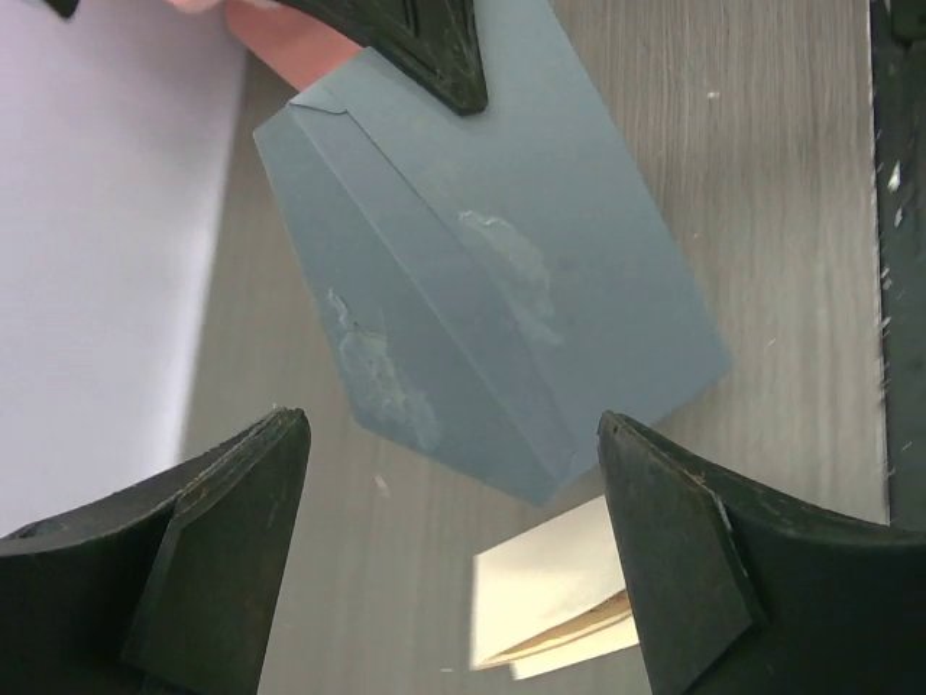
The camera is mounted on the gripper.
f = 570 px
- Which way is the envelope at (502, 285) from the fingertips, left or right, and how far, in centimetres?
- 2.0 centimetres right
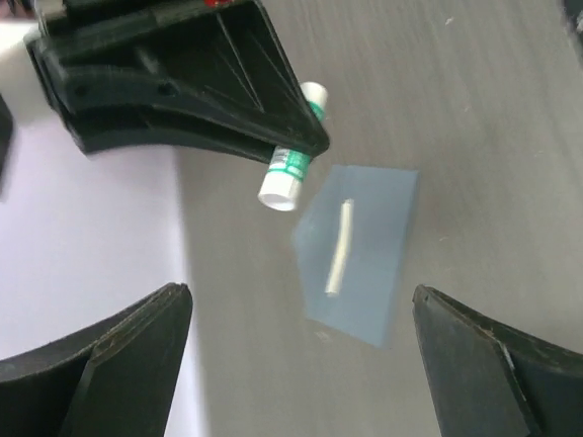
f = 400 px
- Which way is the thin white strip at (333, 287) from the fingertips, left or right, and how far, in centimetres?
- 3.6 centimetres right
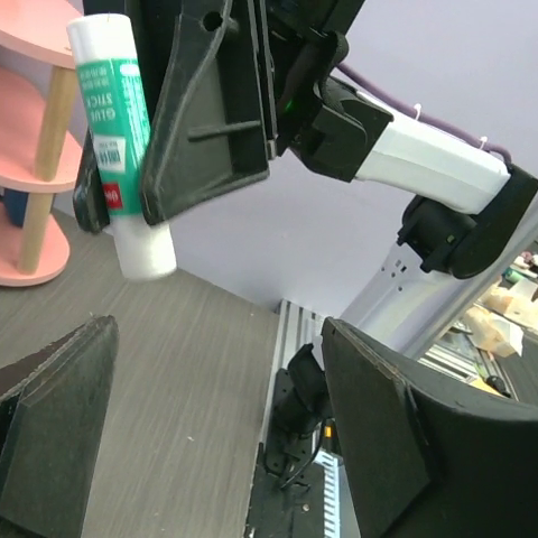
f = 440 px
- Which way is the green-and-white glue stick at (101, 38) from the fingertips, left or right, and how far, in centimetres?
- 3.3 centimetres left
